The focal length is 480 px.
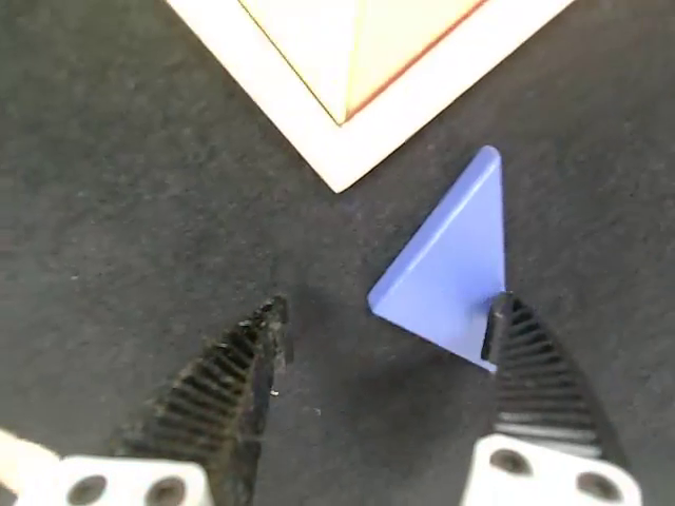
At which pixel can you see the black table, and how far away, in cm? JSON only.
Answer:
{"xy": [127, 189], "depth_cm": 11.5}

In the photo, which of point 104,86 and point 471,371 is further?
point 471,371

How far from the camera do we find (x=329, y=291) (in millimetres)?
130

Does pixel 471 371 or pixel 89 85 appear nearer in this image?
pixel 89 85

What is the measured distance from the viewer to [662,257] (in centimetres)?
13.4

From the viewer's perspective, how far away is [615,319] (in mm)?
141

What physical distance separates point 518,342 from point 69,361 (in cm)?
11.7

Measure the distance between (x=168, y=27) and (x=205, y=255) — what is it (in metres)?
0.053

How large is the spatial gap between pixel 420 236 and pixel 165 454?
0.078 m

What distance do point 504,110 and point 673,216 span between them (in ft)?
0.192

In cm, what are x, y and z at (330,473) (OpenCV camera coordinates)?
(0.0, 7.5, 15.8)

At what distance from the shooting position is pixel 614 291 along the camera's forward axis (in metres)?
0.137

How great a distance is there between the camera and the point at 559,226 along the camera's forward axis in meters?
0.128

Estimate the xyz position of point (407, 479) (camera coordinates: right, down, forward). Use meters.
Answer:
(0.025, 0.078, 0.161)

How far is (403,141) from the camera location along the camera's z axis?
112 millimetres

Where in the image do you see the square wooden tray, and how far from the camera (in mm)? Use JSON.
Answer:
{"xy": [349, 158], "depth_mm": 113}

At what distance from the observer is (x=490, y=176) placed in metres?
0.118

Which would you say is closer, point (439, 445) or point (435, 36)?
point (435, 36)

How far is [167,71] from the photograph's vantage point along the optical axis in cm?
10.5
